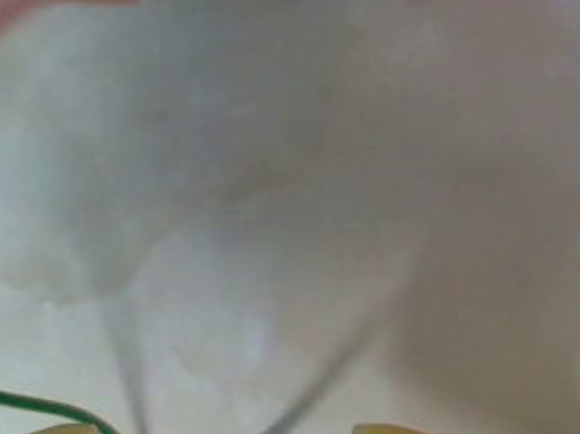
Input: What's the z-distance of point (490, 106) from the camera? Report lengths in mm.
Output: Measured from the camera, point (490, 106) is 99 millimeters away.
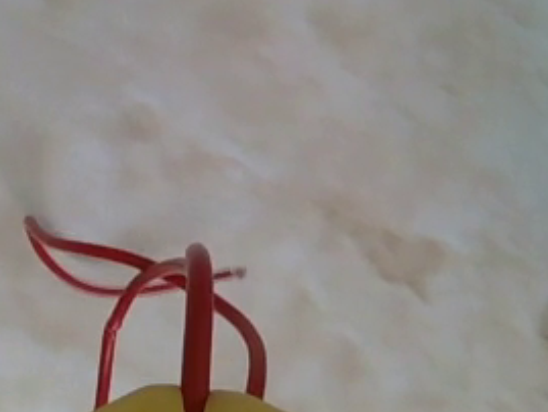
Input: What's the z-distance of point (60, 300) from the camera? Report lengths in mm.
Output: Measured from the camera, point (60, 300) is 280 millimeters away.
